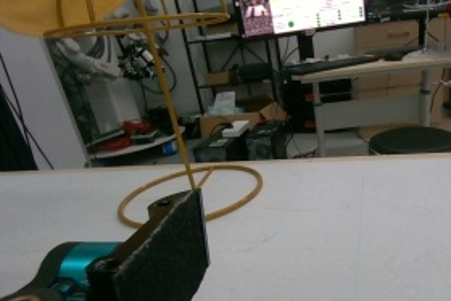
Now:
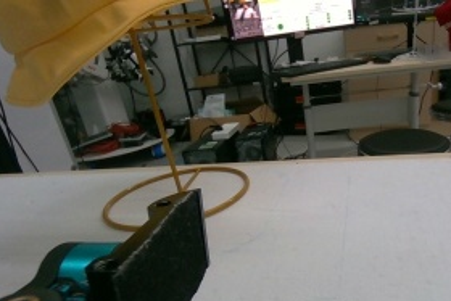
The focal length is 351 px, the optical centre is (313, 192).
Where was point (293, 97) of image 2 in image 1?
[304, 95]
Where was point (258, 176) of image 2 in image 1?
[271, 174]
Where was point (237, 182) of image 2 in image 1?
[250, 181]
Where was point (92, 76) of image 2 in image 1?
[105, 74]
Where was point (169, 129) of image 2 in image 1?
[181, 127]
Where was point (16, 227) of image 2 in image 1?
[34, 224]
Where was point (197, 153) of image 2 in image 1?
[208, 151]
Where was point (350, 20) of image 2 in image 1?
[361, 17]
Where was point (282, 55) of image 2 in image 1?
[292, 53]
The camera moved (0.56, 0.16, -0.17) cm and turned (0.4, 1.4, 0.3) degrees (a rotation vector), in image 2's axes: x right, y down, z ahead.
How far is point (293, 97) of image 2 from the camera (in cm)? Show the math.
Same point in image 1: (304, 95)
Lens distortion: small
Corrected for the turn = (304, 95) rotated by (-0.4, -1.4, -0.3) degrees = (295, 98)
Parallax in x = 295 - 293 = 2 px, too small to triangulate
Depth by eye ≈ 280.7 cm
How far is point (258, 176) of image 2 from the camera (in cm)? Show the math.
Same point in image 1: (271, 174)
Lens distortion: small
Corrected for the turn = (271, 174) rotated by (-0.4, -1.4, -0.3) degrees = (262, 177)
Parallax in x = 262 - 258 = 4 px, too small to triangulate
Depth by eye ≈ 43.0 cm
